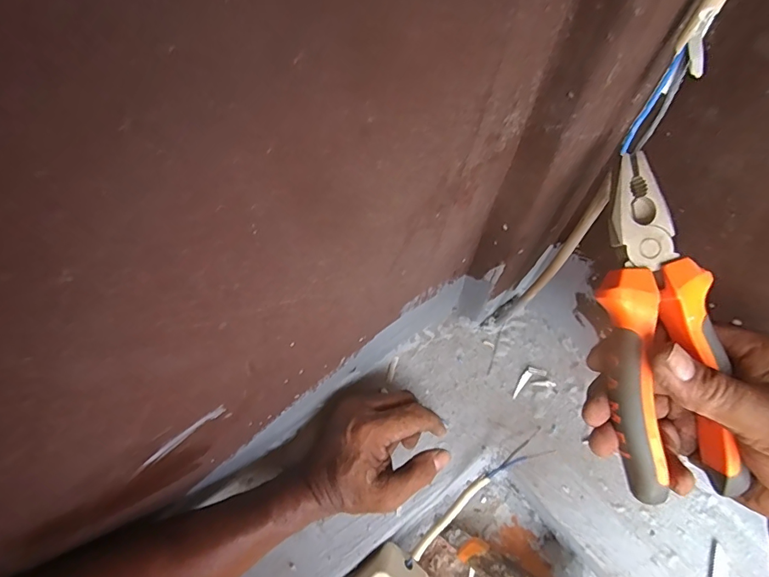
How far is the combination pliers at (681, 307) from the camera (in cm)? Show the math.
Edge pixels: (623, 153), (736, 498)
Actual size across the line of sight ≈ 20.5 cm
Size in pixels = √((736 − 623)² + (498 − 153)²) = 363 px
Focal length ≈ 430 px
Depth = focal length × actual size ÷ size in pixels = 430 × 20.5 ÷ 363 = 24.3 cm
